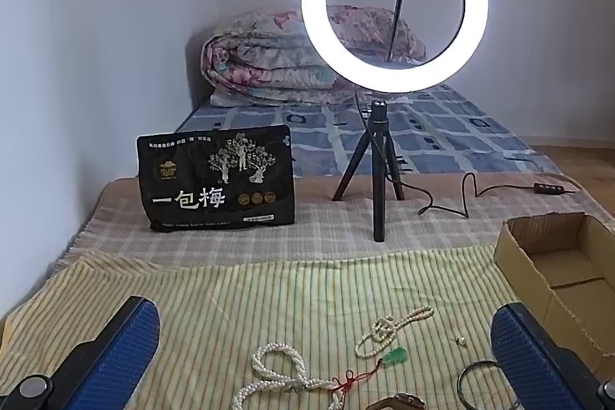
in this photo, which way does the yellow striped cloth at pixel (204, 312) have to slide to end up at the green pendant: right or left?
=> right
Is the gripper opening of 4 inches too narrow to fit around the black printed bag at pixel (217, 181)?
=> Yep
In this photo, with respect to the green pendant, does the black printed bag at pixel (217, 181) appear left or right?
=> left
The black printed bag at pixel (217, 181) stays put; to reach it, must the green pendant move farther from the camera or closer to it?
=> farther
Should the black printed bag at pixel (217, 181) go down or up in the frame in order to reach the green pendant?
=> down
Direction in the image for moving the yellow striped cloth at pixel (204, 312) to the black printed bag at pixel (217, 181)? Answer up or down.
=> up
